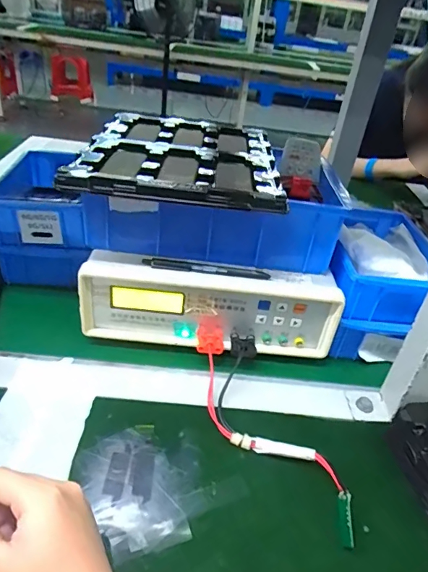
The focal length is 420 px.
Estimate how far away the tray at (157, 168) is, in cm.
51.7
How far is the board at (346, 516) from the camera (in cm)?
34.0
